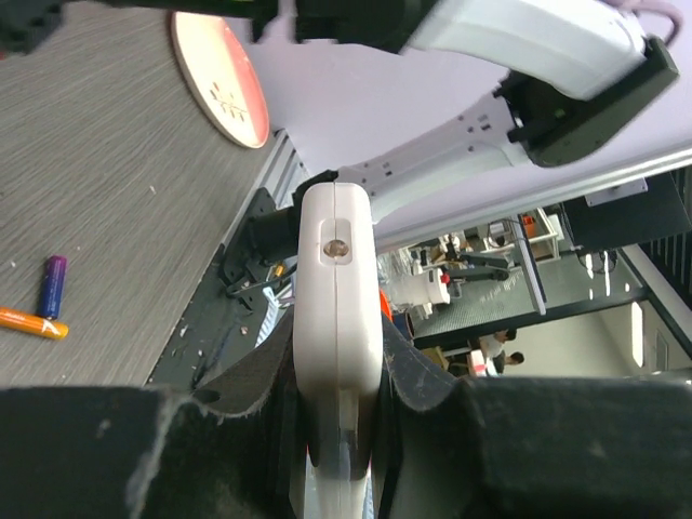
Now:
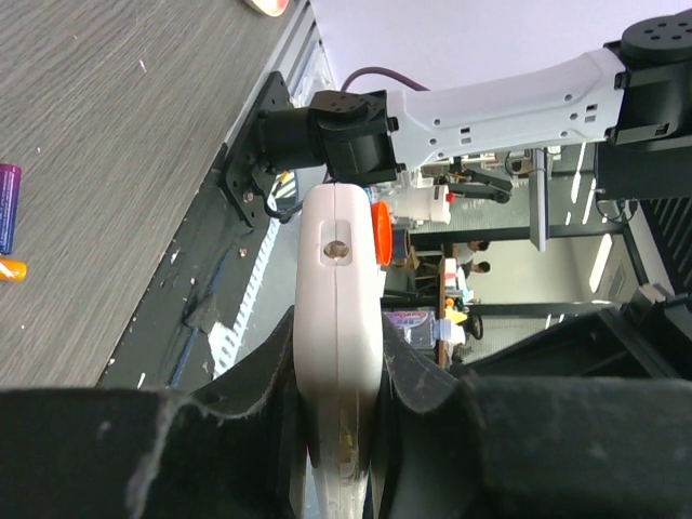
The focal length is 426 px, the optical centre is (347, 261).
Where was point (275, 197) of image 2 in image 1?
[271, 286]
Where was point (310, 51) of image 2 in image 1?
[292, 171]
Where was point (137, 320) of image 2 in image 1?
[153, 381]
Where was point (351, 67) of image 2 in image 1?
hidden
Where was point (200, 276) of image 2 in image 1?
[207, 349]
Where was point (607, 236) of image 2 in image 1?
[634, 304]
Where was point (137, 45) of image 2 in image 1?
[148, 176]
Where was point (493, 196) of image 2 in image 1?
[492, 275]
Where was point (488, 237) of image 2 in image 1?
[512, 325]
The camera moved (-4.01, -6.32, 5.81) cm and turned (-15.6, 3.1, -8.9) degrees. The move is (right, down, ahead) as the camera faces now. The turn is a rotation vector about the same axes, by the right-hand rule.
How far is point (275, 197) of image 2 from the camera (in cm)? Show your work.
Same point in image 1: (271, 286)
Lens distortion: small
Without the rotation = (271, 286) rotated by (15.6, -3.1, 8.9) degrees = (251, 154)
Parallax in y = 154 - 197 = -43 px
Pixels from centre = 154 - 261 = -107 px
Depth = (focal length × move down - pixels from centre × move ahead) / parallax = (426 × (-6.32) - (-107) × 5.81) / (-43) = (-2692.32 - (-621.67)) / (-43) = -2070.65 / (-43) = 48.2 cm
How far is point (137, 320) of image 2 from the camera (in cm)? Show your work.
Same point in image 1: (153, 381)
Lens distortion: small
Without the rotation = (153, 381) rotated by (15.6, -3.1, 8.9) degrees = (123, 231)
Parallax in y = 231 - 320 = -89 px
Pixels from centre = 231 - 261 = -30 px
Depth = (focal length × move down - pixels from centre × move ahead) / parallax = (426 × (-6.32) - (-30) × 5.81) / (-89) = (-2692.32 - (-174.3)) / (-89) = -2518.02 / (-89) = 28.3 cm
